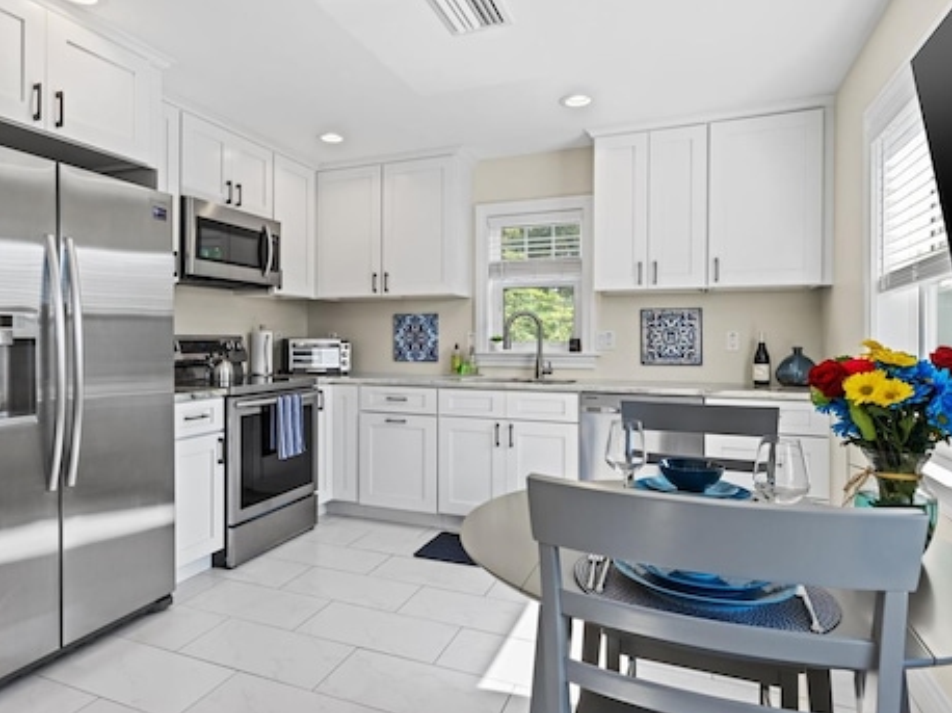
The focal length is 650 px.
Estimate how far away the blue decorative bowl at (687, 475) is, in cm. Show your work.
Edges: (658, 467), (723, 472)
Physical size ≈ 13.4 cm
Size in pixels = √((723 - 658)² + (472 - 467)²) = 65 px
Distance = focal length · physical size / size in pixels = 650 · 13.4 / 65 = 134.0 cm
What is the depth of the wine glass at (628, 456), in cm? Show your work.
Edges: (629, 421), (629, 486)
Physical size ≈ 14.4 cm
Size in pixels = 486 - 421 = 65 px
Distance = focal length · physical size / size in pixels = 650 · 14.4 / 65 = 144.0 cm
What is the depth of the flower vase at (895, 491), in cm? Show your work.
Edges: (926, 456), (926, 549)
Physical size ≈ 16.0 cm
Size in pixels = 549 - 456 = 93 px
Distance = focal length · physical size / size in pixels = 650 · 16.0 / 93 = 111.8 cm
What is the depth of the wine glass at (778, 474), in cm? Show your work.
Edges: (781, 437), (781, 503)
Physical size ≈ 12.7 cm
Size in pixels = 503 - 437 = 66 px
Distance = focal length · physical size / size in pixels = 650 · 12.7 / 66 = 125.1 cm
